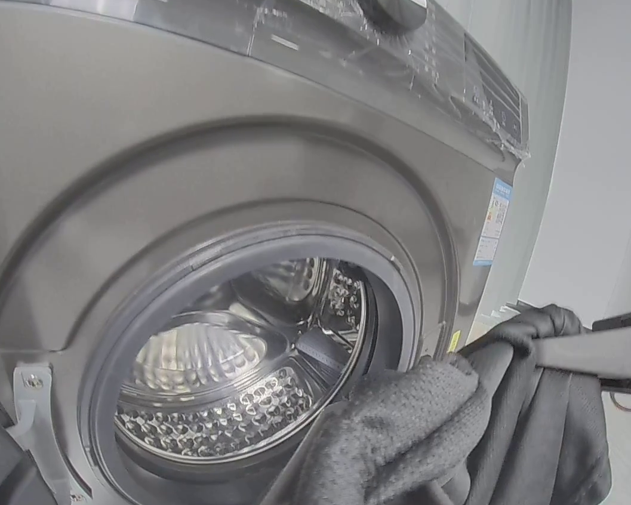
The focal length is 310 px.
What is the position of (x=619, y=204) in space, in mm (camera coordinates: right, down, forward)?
(2114, -328, 1545)

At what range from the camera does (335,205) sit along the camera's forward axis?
0.746 ft

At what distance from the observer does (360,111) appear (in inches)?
7.75

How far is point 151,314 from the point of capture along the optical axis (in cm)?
16.9

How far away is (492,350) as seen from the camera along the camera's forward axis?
129 millimetres

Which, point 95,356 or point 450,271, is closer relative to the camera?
point 95,356

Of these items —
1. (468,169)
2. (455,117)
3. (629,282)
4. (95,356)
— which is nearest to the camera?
(95,356)

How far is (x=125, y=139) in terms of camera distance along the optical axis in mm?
133

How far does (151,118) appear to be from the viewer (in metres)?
0.14

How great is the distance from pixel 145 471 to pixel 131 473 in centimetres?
5.3

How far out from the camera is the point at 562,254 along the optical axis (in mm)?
1898

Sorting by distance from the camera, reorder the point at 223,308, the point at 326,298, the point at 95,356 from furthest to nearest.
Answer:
the point at 326,298 → the point at 223,308 → the point at 95,356

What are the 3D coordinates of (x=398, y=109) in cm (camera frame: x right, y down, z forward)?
(6.1, -10.7, 21.3)

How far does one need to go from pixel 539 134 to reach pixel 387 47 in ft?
6.77

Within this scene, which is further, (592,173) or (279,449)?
(592,173)

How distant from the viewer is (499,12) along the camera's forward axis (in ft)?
3.43

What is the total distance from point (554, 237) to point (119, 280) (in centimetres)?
260.7

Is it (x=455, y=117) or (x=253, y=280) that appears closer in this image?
(x=455, y=117)

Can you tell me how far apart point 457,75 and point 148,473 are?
47.0 cm

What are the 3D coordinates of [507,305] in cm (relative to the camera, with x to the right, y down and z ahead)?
(147.4, 42.1, 210.6)

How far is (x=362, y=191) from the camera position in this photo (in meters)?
0.23

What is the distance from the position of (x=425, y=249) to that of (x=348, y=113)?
16.5cm

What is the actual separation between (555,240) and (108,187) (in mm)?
2616
